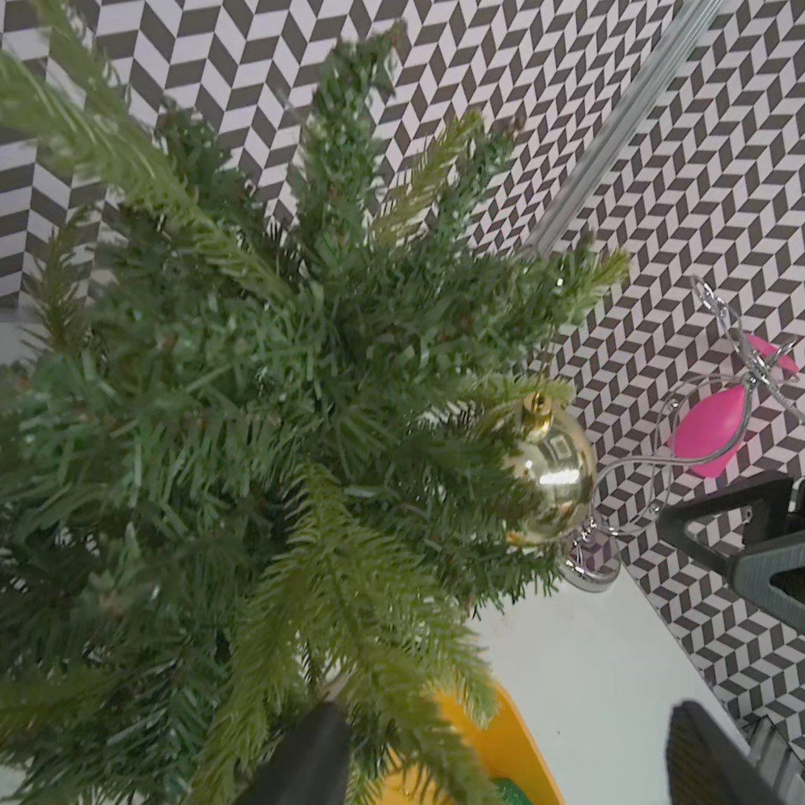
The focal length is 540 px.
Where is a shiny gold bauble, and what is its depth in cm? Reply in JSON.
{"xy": [552, 462], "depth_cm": 20.7}
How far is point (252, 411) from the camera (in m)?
0.179
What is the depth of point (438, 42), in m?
0.521
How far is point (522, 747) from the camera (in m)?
0.441
